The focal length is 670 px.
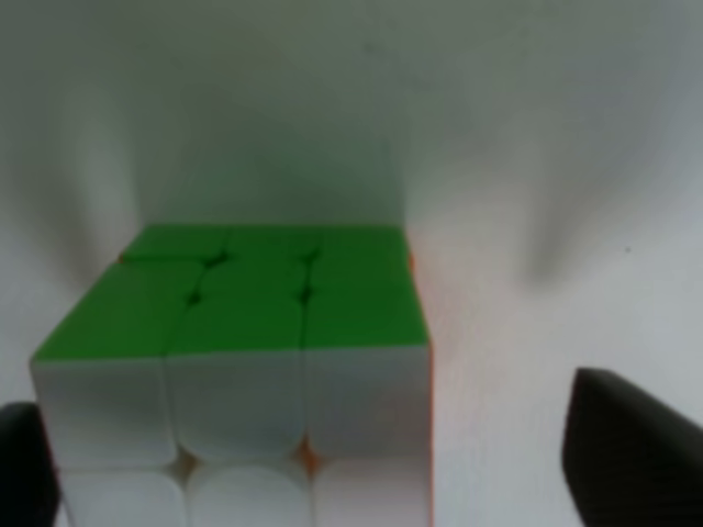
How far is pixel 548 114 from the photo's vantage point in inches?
5.82

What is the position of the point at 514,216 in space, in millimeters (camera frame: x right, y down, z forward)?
(36, -14, 156)

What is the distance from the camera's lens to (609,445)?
0.375 ft

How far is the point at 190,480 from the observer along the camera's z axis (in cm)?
10.8

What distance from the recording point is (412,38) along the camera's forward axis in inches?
5.52

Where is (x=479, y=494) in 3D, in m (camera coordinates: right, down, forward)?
(0.033, 0.059, 0.183)

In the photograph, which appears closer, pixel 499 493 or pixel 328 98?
pixel 328 98

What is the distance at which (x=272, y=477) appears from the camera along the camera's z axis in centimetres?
10.8

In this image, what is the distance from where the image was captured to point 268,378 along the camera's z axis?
0.101 m

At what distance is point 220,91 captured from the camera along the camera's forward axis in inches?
5.57

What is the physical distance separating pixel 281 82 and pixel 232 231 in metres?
0.034

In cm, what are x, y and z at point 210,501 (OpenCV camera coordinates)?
(-2.4, 3.6, 10.9)

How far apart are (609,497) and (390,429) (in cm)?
4.1

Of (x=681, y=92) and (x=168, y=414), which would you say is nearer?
(x=168, y=414)

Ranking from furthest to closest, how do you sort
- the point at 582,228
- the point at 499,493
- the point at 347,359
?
the point at 499,493
the point at 582,228
the point at 347,359

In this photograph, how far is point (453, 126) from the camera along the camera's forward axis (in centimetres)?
14.7

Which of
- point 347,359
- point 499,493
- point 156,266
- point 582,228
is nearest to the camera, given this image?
point 347,359

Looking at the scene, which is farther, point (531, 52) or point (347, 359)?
point (531, 52)

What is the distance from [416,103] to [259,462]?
82mm

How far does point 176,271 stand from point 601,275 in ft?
0.324

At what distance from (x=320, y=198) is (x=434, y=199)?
2.6 centimetres

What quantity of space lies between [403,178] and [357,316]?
0.168 ft

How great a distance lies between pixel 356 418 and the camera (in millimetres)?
105
